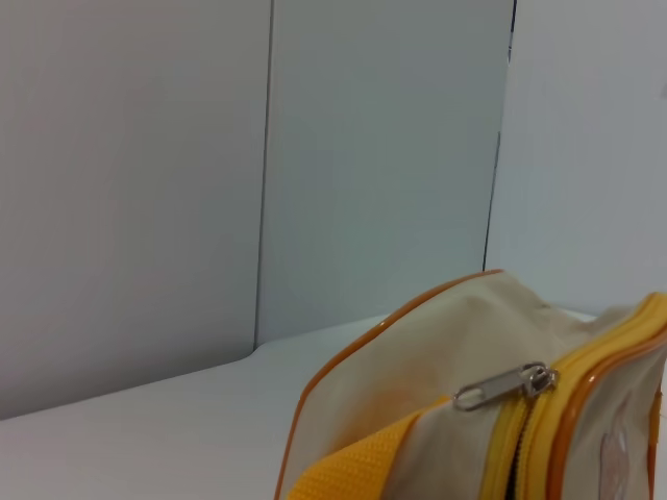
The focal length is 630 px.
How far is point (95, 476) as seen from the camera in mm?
381

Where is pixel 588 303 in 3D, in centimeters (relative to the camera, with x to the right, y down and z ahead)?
(33.9, 6.6, 83.0)

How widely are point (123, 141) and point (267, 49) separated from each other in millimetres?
156

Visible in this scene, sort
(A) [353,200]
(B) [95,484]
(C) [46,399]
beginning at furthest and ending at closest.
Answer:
(A) [353,200] → (C) [46,399] → (B) [95,484]

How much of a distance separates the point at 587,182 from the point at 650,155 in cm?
8.0

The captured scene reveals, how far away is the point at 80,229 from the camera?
46.9 cm

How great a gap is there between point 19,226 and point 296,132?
0.26 m

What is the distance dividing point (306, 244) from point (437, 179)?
0.23 meters

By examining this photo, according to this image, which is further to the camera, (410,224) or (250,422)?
(410,224)

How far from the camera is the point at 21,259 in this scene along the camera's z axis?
1.454ft

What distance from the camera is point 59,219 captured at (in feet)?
1.50

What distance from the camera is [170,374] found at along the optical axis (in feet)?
1.83

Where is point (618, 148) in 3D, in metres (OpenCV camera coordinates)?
(0.356, -0.128, 0.783)

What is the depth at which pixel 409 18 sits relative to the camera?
692mm

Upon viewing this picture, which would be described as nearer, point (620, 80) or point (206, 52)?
point (206, 52)

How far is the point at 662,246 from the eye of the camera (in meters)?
0.76

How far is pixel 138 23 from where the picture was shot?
46.2 cm

